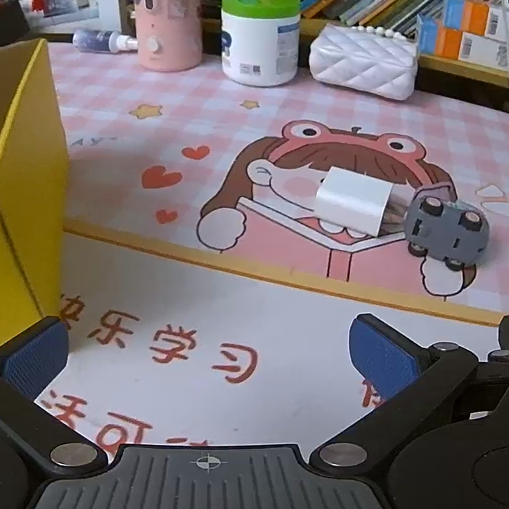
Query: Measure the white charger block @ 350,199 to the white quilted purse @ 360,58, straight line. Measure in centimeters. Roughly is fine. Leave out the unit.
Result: 23
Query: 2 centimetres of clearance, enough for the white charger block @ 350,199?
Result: no
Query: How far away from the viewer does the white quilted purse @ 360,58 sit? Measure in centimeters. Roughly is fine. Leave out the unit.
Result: 46
